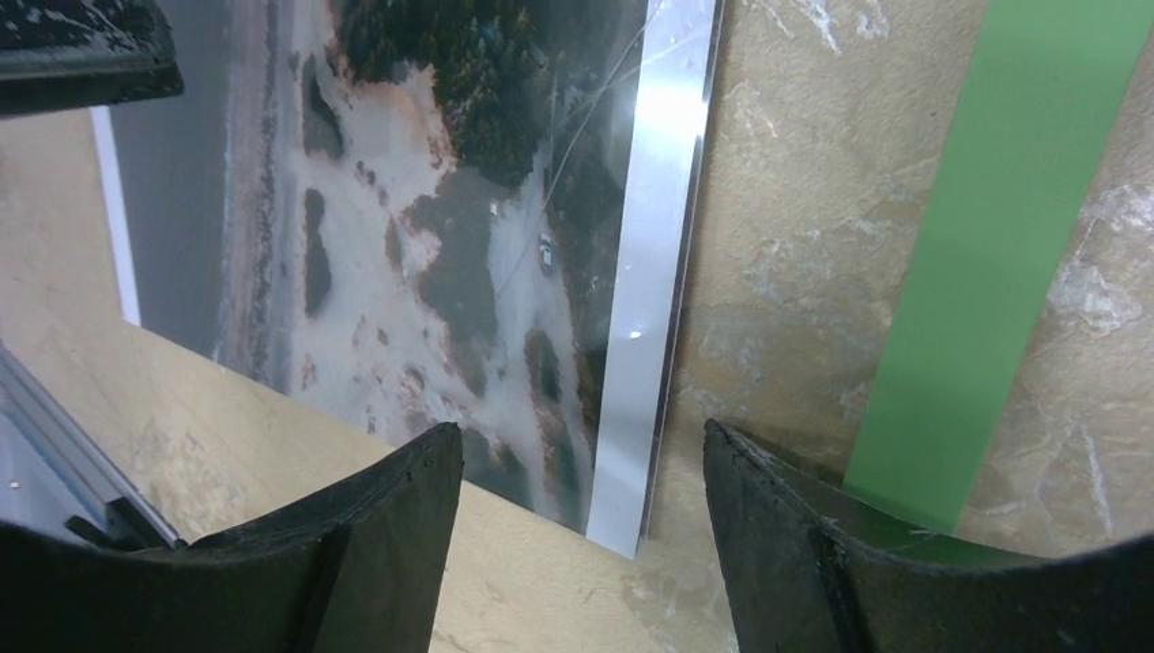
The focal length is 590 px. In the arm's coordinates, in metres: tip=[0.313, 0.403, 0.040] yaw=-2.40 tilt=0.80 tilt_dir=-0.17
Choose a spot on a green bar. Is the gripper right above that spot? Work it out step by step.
Green bar: at (1059, 46)
Spot straight below the gripper: (611, 420)
Gap right in the image ≈ 0.085 m
Gap up in the image ≈ 0.081 m
Image right, in the arm's axes = (cos(yaw), sin(yaw)) = (cos(-2.40), sin(-2.40)) = (-0.737, -0.675)
Image up, in the arm's axes = (-sin(yaw), cos(yaw)) = (0.675, -0.737)
Move = gap right * image right + gap up * image up = 0.085 * (-0.737, -0.675) + 0.081 * (0.675, -0.737) = (-0.008, -0.117) m
New position = tip + move = (0.313, 0.403) + (-0.008, -0.117) = (0.305, 0.286) m
Distance to move = sqrt((-0.008)^2 + (-0.117)^2) = 0.117 m
Lined up (within 0.02 m)? 0.117 >= 0.02, so no
